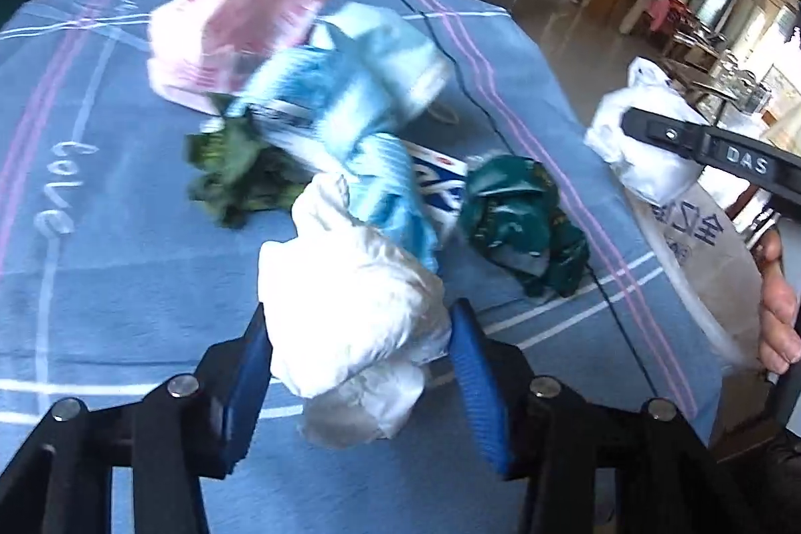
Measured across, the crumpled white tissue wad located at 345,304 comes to 63 millimeters.
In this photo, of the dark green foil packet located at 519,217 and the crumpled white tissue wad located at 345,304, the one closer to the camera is the crumpled white tissue wad.
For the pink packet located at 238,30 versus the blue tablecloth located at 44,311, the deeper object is the pink packet.
